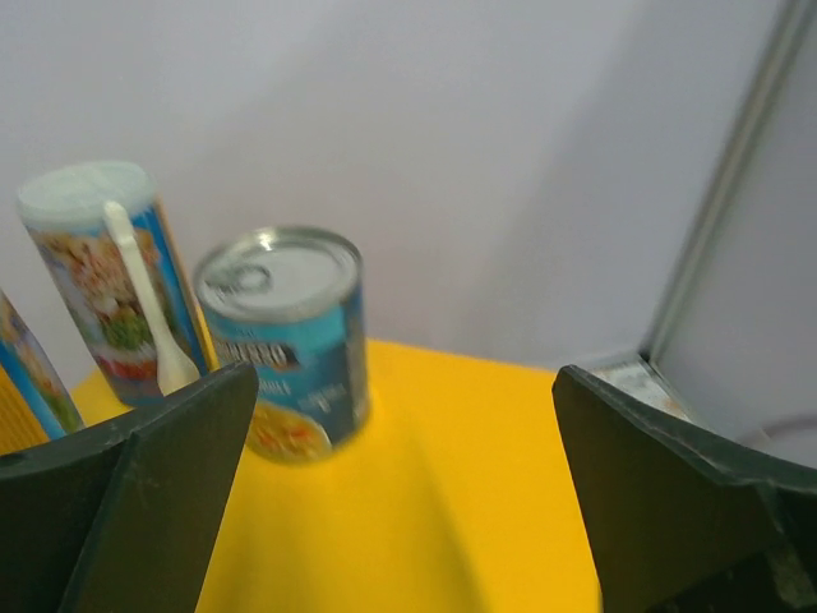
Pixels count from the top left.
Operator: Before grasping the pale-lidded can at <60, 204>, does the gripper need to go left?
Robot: Yes
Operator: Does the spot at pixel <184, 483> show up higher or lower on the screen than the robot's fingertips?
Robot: Lower
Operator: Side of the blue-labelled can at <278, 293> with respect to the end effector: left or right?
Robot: Left
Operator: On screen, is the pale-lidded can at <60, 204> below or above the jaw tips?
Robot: Above
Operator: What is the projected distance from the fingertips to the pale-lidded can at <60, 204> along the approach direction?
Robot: 11.3 cm
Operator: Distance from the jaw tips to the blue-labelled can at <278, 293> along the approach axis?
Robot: 8.3 cm
